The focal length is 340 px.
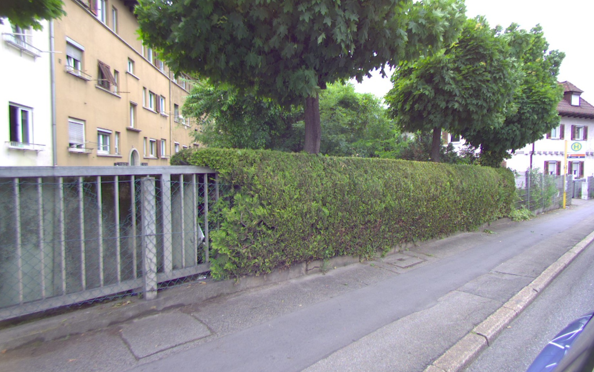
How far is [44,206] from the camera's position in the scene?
8.88 ft

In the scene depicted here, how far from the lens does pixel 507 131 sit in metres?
9.83

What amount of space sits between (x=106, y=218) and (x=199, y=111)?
9517mm

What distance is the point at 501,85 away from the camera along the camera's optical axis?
22.6 ft

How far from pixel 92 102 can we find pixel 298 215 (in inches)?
552

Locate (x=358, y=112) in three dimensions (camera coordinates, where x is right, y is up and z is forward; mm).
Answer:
(2338, 2702, 12759)

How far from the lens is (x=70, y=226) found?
284 cm

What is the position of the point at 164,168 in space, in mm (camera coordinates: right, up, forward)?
(-1291, 160, 3250)

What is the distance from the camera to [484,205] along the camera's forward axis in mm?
8605

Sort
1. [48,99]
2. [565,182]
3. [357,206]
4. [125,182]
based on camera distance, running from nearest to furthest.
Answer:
[125,182], [357,206], [48,99], [565,182]

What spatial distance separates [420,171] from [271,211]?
366 cm

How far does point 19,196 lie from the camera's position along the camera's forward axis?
8.53 ft

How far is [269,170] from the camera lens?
390 centimetres

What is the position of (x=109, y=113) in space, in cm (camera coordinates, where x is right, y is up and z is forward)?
(-901, 337, 1585)

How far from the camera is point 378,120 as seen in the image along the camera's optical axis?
526 inches

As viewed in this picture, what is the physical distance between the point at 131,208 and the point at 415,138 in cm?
1125

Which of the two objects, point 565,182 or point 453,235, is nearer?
point 453,235

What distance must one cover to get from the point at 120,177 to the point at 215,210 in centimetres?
102

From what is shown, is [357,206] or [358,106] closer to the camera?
[357,206]

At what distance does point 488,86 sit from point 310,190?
4.96m

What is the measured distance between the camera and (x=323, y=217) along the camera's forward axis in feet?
14.8

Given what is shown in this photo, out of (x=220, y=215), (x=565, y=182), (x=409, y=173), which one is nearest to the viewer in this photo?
(x=220, y=215)

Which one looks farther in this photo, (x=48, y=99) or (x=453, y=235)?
(x=48, y=99)
